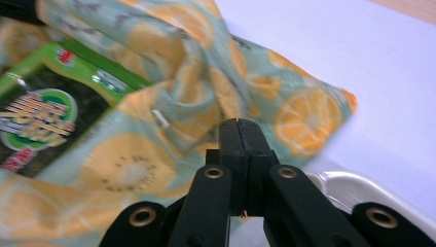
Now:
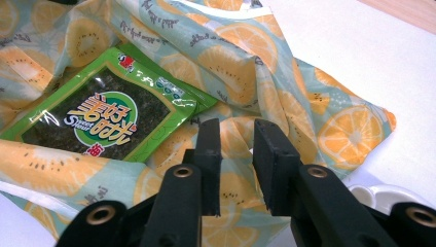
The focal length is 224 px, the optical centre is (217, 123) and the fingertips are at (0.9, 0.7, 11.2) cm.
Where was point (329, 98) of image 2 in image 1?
[280, 80]
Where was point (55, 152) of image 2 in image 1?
out of view
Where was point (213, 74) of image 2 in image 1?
[145, 57]
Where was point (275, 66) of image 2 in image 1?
[209, 45]
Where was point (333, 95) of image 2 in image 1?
[285, 77]
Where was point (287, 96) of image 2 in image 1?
[216, 74]
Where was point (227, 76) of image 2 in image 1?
[156, 56]
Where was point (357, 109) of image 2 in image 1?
[311, 91]
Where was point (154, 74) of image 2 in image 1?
[95, 68]
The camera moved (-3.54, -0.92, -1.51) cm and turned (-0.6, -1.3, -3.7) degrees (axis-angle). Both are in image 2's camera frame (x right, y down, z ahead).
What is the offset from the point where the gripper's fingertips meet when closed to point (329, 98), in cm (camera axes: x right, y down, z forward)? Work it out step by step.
Same point in image 1: (280, 80)
Lens distortion: small
With the camera's turn undone = (280, 80) rotated by (0.6, 1.3, 3.7) degrees = (288, 82)
Disparity in x = 288 - 329 = -41 px
Pixels from centre = 288 - 217 = 71 px
Depth = (focal length × move right - pixels from centre × move ahead) / disparity = (224 × (-3.54) - 71 × (-1.51)) / (-41) = (-792.96 - (-107.21)) / (-41) = -685.75 / (-41) = 16.7 cm
Right of the camera = (x - centre x) × depth / focal length = (329 - 217) × 16.7 / 224 = 8.3 cm
Down from the camera = (y - centre y) × depth / focal length = (98 - 123) × 16.7 / 224 = -1.9 cm
From the fingertips = (right, down, depth) - fingertips = (8.3, -1.9, 16.7) - (0.9, 0.7, 11.2) = (7.4, -2.6, 5.5) cm
Would the fingertips close on that exact spot? no
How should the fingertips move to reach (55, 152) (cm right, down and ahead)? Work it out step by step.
Same point in image 1: out of view, so can't triangulate
Estimated depth ≈ 10.0 cm
Right of the camera = (x - centre x) × depth / focal length = (55 - 217) × 10.0 / 224 = -7.2 cm
Down from the camera = (y - centre y) × depth / focal length = (152 - 123) × 10.0 / 224 = 1.3 cm
From the fingertips = (right, down, depth) - fingertips = (-7.2, 1.3, 10.0) - (0.9, 0.7, 11.2) = (-8.1, 0.6, -1.2) cm
Would the fingertips close on that exact spot? no
